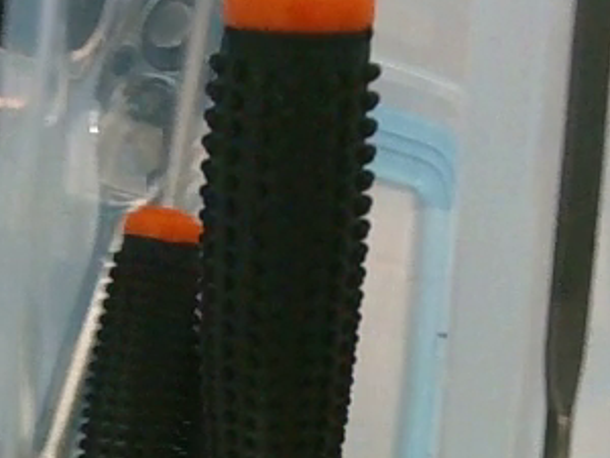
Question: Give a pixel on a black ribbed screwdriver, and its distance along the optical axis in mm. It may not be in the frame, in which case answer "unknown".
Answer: x=287, y=247, 69 millimeters

